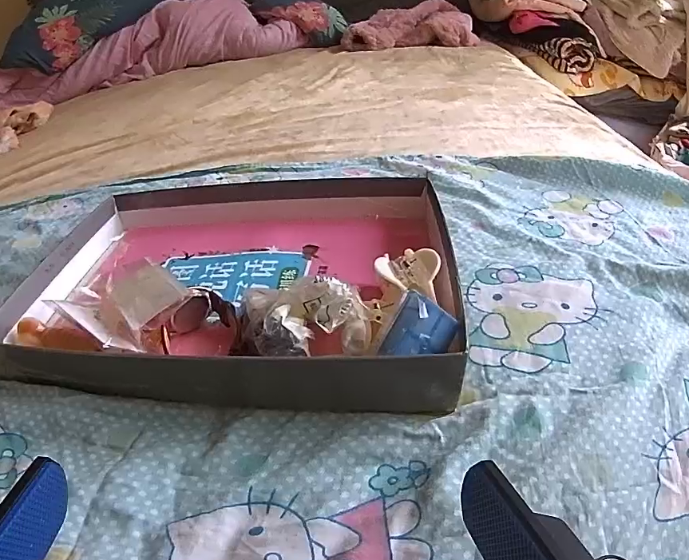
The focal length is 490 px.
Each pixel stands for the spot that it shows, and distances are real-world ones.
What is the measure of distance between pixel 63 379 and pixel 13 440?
5.1 centimetres

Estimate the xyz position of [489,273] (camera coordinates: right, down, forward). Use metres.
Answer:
(0.106, -0.006, 0.349)

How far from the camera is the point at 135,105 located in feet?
3.426

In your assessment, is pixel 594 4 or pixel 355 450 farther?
pixel 594 4

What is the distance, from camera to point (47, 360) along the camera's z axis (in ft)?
0.817

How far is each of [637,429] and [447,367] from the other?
0.118m

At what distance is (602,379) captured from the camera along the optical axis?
25.6cm

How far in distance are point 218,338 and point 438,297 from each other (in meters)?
0.146

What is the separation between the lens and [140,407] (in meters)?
0.259

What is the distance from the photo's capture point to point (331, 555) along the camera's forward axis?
0.192 metres

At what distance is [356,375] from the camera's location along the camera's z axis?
0.783ft

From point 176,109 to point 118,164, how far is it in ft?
1.068

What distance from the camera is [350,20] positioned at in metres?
1.839

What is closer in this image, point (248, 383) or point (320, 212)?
point (248, 383)

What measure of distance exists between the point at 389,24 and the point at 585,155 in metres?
1.069

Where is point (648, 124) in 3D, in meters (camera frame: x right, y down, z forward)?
(1.077, -0.557, 1.411)

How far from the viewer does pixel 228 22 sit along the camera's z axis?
141.4 cm

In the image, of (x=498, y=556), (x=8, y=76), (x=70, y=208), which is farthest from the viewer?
(x=8, y=76)

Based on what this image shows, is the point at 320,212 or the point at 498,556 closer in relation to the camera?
the point at 498,556

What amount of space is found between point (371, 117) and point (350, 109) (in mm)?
58

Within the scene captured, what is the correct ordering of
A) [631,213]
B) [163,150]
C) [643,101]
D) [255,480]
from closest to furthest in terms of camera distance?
1. [255,480]
2. [631,213]
3. [163,150]
4. [643,101]

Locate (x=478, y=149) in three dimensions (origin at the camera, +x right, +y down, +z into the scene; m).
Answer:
(0.176, -0.169, 0.605)

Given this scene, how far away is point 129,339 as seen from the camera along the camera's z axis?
0.259 m
